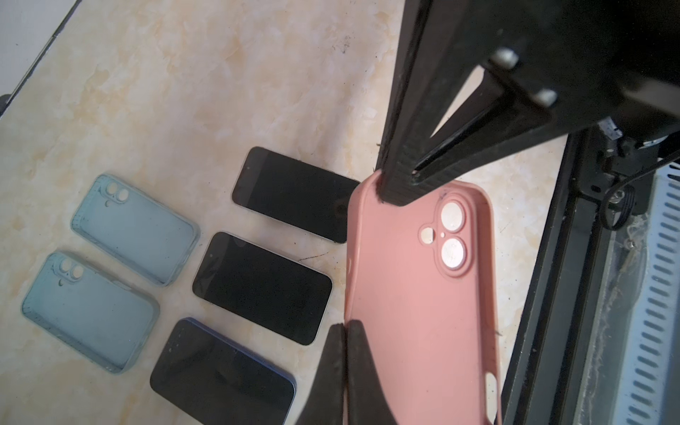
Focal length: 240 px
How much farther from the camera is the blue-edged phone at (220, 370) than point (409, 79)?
6.5 inches

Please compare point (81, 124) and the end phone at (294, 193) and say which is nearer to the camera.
The end phone at (294, 193)

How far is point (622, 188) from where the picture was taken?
9.7 inches

